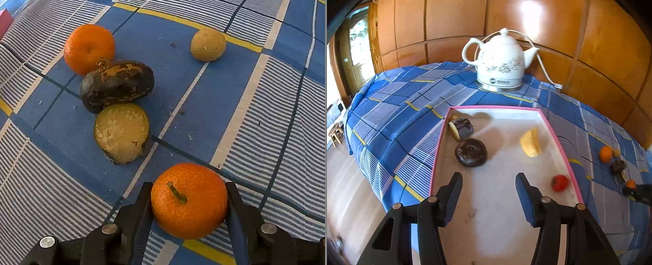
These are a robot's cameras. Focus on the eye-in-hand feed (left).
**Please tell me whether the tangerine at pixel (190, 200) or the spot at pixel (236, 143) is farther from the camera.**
the spot at pixel (236, 143)

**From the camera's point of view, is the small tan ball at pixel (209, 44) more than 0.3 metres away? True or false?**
false

